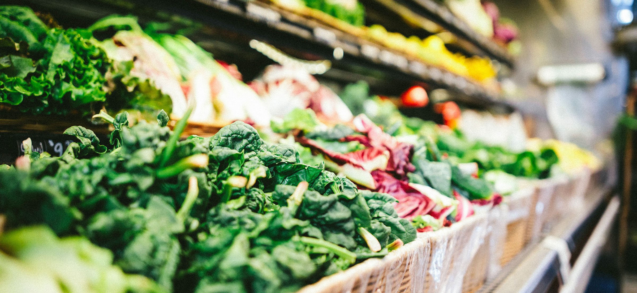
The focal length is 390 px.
From the lens, the red radicchio leaf seen at (327, 152) is about 654 mm away.
